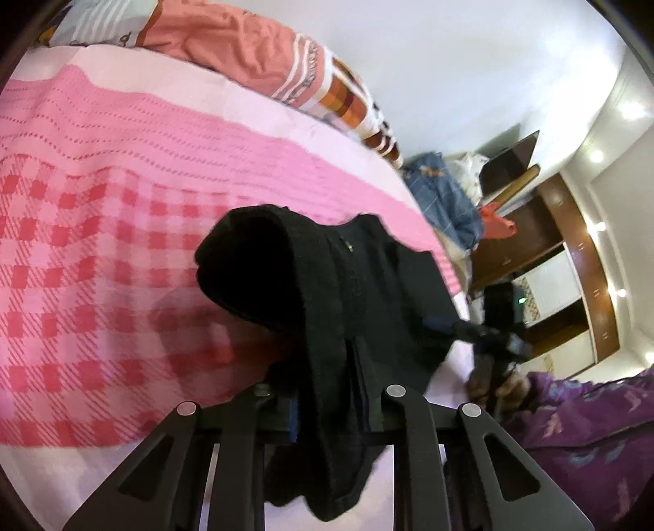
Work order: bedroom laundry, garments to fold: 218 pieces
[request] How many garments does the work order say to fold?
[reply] The work order says to fold 218 pieces.
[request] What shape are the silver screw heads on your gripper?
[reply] Round
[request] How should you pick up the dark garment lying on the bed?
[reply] Pinch a fold gently and lift slowly
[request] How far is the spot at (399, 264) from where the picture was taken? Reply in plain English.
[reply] The spot at (399, 264) sits about 35.2 centimeters away.
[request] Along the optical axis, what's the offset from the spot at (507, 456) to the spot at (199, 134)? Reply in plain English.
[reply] The spot at (199, 134) is 15.1 centimeters farther back.
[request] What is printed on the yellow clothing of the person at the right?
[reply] The clothing of the person at the right is purple, not yellow, and it has a small leaf-like pattern.
